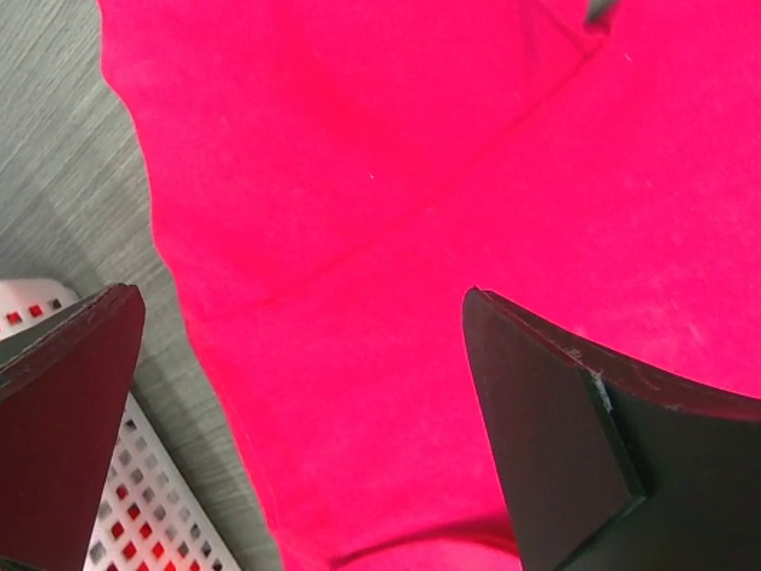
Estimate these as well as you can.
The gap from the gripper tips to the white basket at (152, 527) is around 179 mm.
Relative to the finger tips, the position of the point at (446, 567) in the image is lower.
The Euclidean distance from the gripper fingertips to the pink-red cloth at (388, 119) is 90 mm.
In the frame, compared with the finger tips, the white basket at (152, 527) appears lower.
